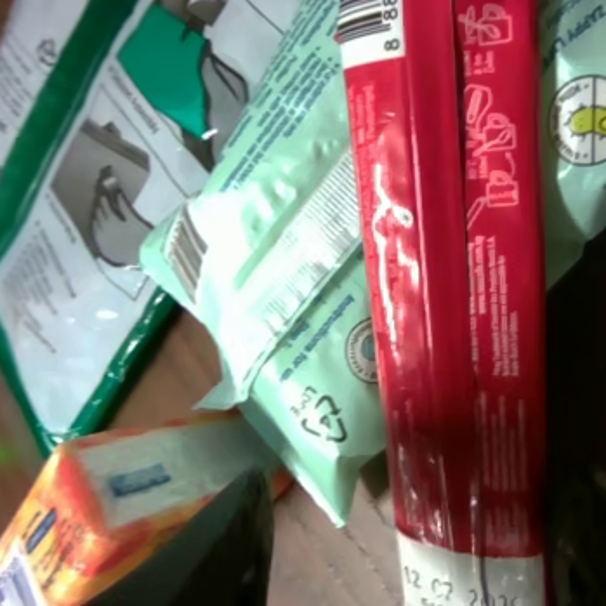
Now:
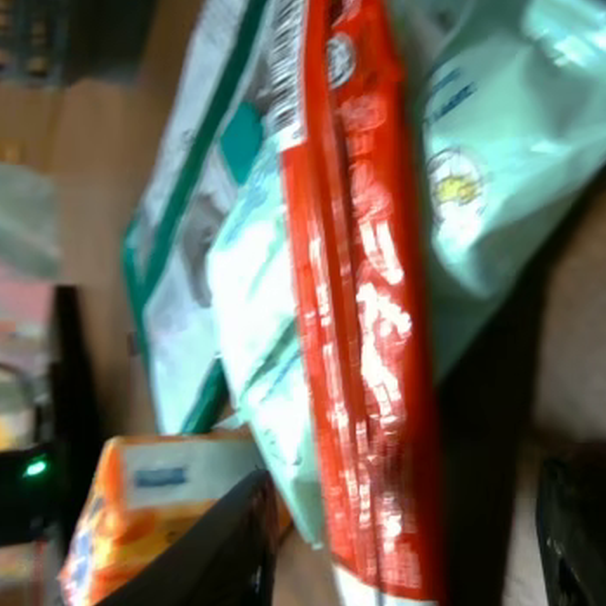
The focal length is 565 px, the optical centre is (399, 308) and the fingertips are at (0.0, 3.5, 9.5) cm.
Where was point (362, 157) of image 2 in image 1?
[483, 76]
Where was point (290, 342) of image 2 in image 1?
[327, 301]
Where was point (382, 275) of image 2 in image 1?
[502, 213]
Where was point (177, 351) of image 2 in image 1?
[63, 324]
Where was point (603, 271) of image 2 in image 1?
out of view
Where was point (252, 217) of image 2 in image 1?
[274, 150]
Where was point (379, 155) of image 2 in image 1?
[500, 77]
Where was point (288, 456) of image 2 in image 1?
[327, 430]
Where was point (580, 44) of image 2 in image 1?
out of view
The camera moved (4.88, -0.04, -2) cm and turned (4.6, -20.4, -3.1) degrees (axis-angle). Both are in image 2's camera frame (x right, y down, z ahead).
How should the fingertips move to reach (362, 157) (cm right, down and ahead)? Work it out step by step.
In image 1: (483, 76)
Lens distortion: small
With the camera's turn undone = (483, 76) rotated by (-4.6, 20.4, 3.1) degrees = (717, 113)
Disparity in x = 717 - 362 = 355 px
Pixels from centre = 717 - 399 = 318 px
Depth = (focal length · move right - pixels from centre · move ahead) / disparity = (565 · 4.88 - 318 · (-2)) / 355 = (2757.2 - (-636)) / 355 = 3393.2 / 355 = 9.6 cm
Right of the camera = (x - centre x) · depth / focal length = (362 - 399) · 9.6 / 565 = -0.6 cm
Down from the camera = (y - centre y) · depth / focal length = (157 - 308) · 9.6 / 565 = -2.6 cm
From the fingertips = (right, down, depth) - fingertips = (-0.6, -2.6, 9.6) - (0.0, 3.5, 9.5) = (-0.6, -6.1, 0.1) cm
Would closing now pinch that exact spot? no
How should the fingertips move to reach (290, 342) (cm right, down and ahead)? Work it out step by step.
In image 1: (327, 301)
Lens distortion: small
With the camera's turn undone = (327, 301) rotated by (-4.6, 20.4, 3.1) degrees = (530, 349)
Disparity in x = 530 - 290 = 240 px
Pixels from centre = 530 - 399 = 131 px
Depth = (focal length · move right - pixels from centre · move ahead) / disparity = (565 · 4.88 - 131 · (-2)) / 240 = (2757.2 - (-262)) / 240 = 3019.2 / 240 = 12.6 cm
Right of the camera = (x - centre x) · depth / focal length = (290 - 399) · 12.6 / 565 = -2.4 cm
Down from the camera = (y - centre y) · depth / focal length = (342 - 308) · 12.6 / 565 = 0.8 cm
From the fingertips = (right, down, depth) - fingertips = (-2.4, 0.8, 12.6) - (0.0, 3.5, 9.5) = (-2.4, -2.7, 3.1) cm
Would closing now pinch that exact spot? no
